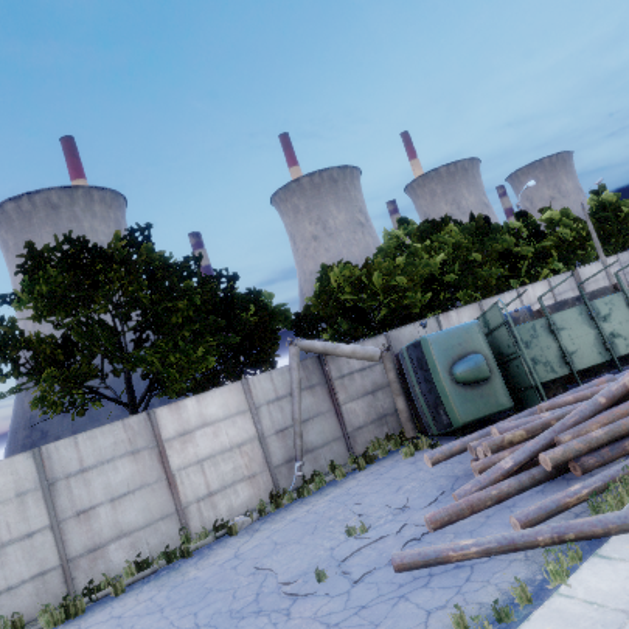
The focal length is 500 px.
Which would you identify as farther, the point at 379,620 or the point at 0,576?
the point at 0,576

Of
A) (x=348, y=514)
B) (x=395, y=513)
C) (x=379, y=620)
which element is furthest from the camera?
(x=348, y=514)

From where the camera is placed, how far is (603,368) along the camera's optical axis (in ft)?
54.8

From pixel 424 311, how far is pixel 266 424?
9.98 m

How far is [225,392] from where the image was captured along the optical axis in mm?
15336

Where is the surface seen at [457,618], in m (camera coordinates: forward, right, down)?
(6.45, 1.81, 3.86)

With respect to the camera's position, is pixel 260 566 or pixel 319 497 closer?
pixel 260 566

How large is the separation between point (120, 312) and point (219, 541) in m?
7.64

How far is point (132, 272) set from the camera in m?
15.5

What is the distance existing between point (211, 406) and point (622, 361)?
13.6 metres

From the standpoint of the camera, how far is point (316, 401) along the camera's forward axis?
16.7 meters

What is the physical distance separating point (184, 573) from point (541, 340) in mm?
12803

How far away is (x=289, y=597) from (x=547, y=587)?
4.32 m

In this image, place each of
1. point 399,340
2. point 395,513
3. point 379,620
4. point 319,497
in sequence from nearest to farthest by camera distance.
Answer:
point 379,620
point 395,513
point 319,497
point 399,340

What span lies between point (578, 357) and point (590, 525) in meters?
10.4

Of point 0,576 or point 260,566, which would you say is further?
point 0,576

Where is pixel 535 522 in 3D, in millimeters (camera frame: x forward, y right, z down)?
(8315, 3640, 3432)

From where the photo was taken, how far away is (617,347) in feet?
54.4

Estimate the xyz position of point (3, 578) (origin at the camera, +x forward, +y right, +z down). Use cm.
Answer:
(1164, -710, 602)

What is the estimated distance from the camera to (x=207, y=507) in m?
14.2

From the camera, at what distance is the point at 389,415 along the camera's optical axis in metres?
18.0

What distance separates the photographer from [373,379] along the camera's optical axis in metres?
17.9

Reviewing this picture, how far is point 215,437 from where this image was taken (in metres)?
14.8
